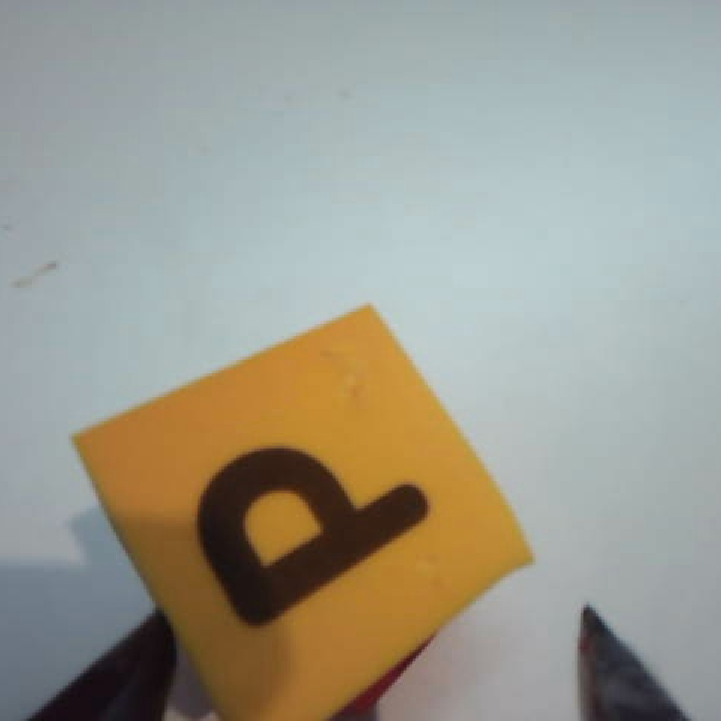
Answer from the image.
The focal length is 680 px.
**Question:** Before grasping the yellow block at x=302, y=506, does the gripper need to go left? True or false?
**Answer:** True

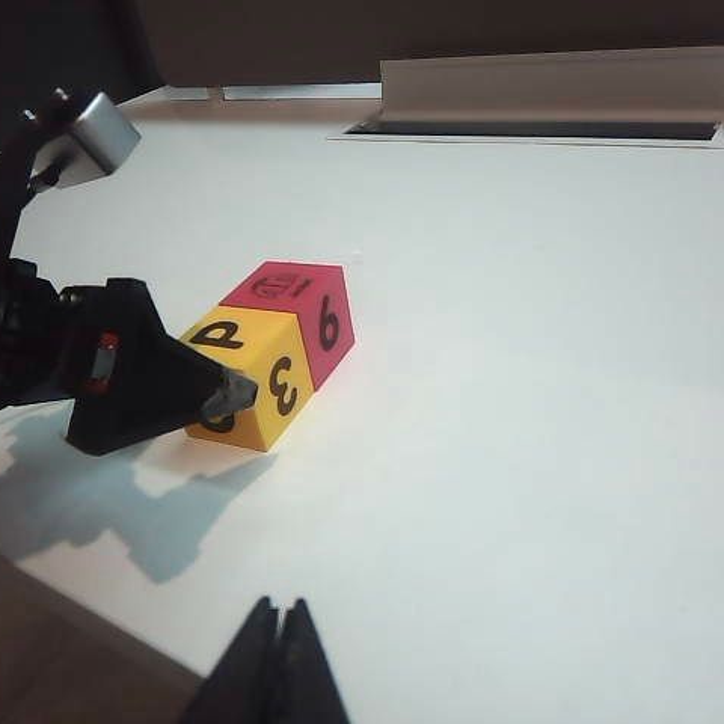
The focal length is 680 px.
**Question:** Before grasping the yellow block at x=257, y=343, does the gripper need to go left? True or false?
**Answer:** True

